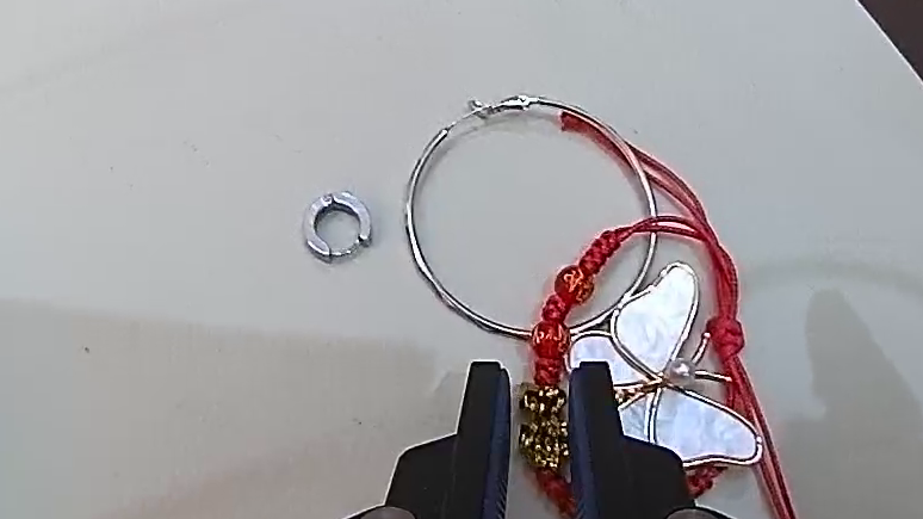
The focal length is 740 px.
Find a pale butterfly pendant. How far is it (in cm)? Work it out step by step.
Pixel: (644, 343)
Edge pixels: (626, 303), (690, 467)
Apparent span = sqrt((690 - 626)**2 + (467 - 303)**2) = 176 px
True span ~ 3.3 cm
Distance = focal length * true span / apparent span = 740 * 3.3 / 176 = 13.9 cm
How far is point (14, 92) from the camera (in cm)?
13.6
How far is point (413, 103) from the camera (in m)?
0.154
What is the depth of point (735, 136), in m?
0.166
